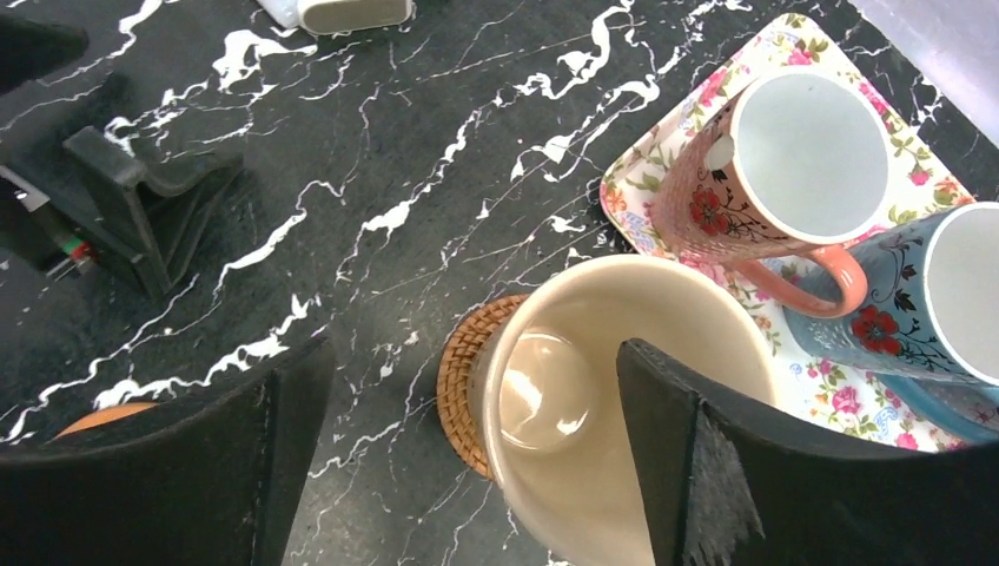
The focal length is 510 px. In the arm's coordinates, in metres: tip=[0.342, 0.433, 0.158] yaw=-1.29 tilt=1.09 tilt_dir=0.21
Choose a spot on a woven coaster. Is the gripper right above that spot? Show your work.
Woven coaster: at (476, 327)
Where the gripper would land: (447, 370)
Offset right in the image ≈ 0.015 m
Offset up in the image ≈ 0.024 m
Image right, in the arm's axes = (cos(yaw), sin(yaw)) = (cos(-1.29), sin(-1.29)) = (0.277, -0.961)
Image up, in the arm's axes = (-sin(yaw), cos(yaw)) = (0.961, 0.277)
Move = offset right * image right + offset up * image up = 0.015 * (0.277, -0.961) + 0.024 * (0.961, 0.277) = (0.027, -0.008) m
Target = tip + move = (0.342, 0.433) + (0.027, -0.008) = (0.369, 0.425) m
Distance to move = sqrt(0.027^2 + (-0.008)^2) = 0.028 m
Lined up (within 0.02 m)? 0.028 >= 0.02, so no
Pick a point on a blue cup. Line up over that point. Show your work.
Blue cup: at (920, 330)
Where the gripper would land: (447, 370)
Offset right in the image ≈ 0.199 m
Offset up in the image ≈ 0.013 m
Image right, in the arm's axes = (cos(yaw), sin(yaw)) = (cos(-1.29), sin(-1.29)) = (0.277, -0.961)
Image up, in the arm's axes = (-sin(yaw), cos(yaw)) = (0.961, 0.277)
Move = offset right * image right + offset up * image up = 0.199 * (0.277, -0.961) + 0.013 * (0.961, 0.277) = (0.068, -0.188) m
Target = tip + move = (0.342, 0.433) + (0.068, -0.188) = (0.410, 0.245) m
Distance to move = sqrt(0.068^2 + (-0.188)^2) = 0.200 m
Lined up before the move (within 0.02 m)? 0.200 >= 0.02, so no
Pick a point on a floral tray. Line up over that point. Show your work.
Floral tray: at (847, 403)
Where the gripper would land: (447, 370)
Offset right in the image ≈ 0.251 m
Offset up in the image ≈ -0.019 m
Image right, in the arm's axes = (cos(yaw), sin(yaw)) = (cos(-1.29), sin(-1.29)) = (0.277, -0.961)
Image up, in the arm's axes = (-sin(yaw), cos(yaw)) = (0.961, 0.277)
Move = offset right * image right + offset up * image up = 0.251 * (0.277, -0.961) + (-0.019) * (0.961, 0.277) = (0.051, -0.246) m
Target = tip + move = (0.342, 0.433) + (0.051, -0.246) = (0.393, 0.187) m
Distance to move = sqrt(0.051^2 + (-0.246)^2) = 0.251 m
Lined up before the move (within 0.02 m)? 0.251 >= 0.02, so no
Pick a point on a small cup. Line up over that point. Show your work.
Small cup: at (775, 183)
Where the gripper would land: (447, 370)
Offset right in the image ≈ 0.167 m
Offset up in the image ≈ 0.095 m
Image right, in the arm's axes = (cos(yaw), sin(yaw)) = (cos(-1.29), sin(-1.29)) = (0.277, -0.961)
Image up, in the arm's axes = (-sin(yaw), cos(yaw)) = (0.961, 0.277)
Move = offset right * image right + offset up * image up = 0.167 * (0.277, -0.961) + 0.095 * (0.961, 0.277) = (0.138, -0.134) m
Target = tip + move = (0.342, 0.433) + (0.138, -0.134) = (0.480, 0.299) m
Distance to move = sqrt(0.138^2 + (-0.134)^2) = 0.192 m
Lined up before the move (within 0.02 m)? 0.192 >= 0.02, so no
